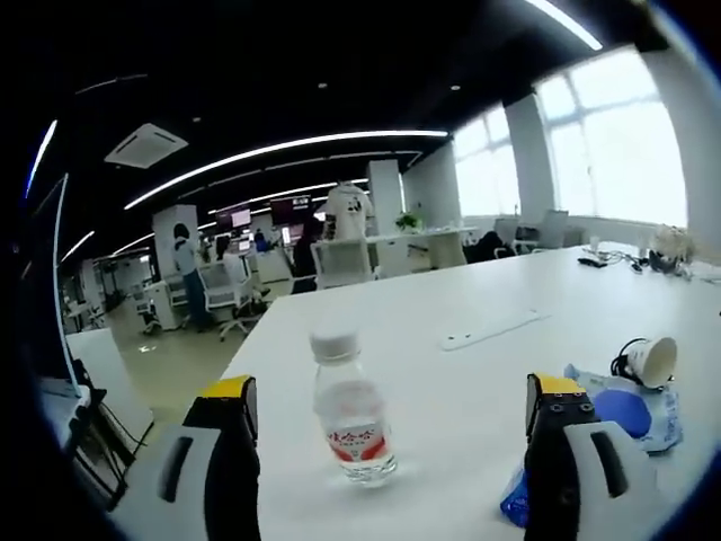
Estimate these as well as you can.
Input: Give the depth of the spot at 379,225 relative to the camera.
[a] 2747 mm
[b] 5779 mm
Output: b
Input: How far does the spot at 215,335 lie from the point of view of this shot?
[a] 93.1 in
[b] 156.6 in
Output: a
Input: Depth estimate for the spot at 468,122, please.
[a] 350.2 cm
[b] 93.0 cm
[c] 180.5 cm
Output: a
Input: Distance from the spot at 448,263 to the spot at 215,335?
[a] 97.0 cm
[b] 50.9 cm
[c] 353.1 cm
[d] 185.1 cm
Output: c
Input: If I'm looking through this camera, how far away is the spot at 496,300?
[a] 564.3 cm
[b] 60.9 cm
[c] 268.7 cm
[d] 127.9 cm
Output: b
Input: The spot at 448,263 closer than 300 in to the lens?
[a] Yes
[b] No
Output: a
